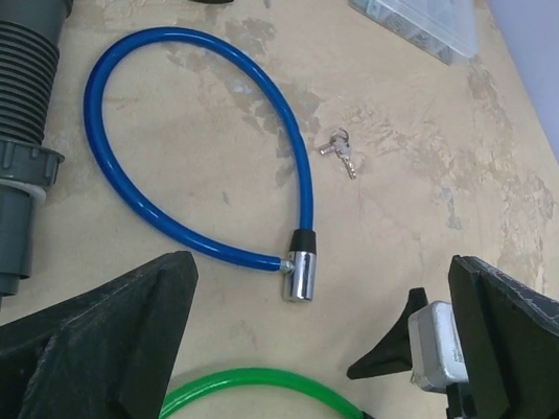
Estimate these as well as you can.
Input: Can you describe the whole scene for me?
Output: A blue cable lock lies in a loop on a worn beige surface, with a small set of keys beside it. A grey corrugated hose runs along the left edge, a clear plastic case sits at the top right, and part of a green cable or tube curves along the bottom. Two dark gripper fingers reach in from the lower left and right, with a black and silver object near the right one.
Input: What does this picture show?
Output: It shows a blue cable lock, keys, a grey corrugated hose and a few other items on a worn beige surface, seen between two dark gripper fingers.
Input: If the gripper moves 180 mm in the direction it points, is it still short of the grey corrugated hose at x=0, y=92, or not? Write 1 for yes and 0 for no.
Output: 0
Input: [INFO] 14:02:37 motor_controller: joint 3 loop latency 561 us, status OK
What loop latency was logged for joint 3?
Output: 561 us
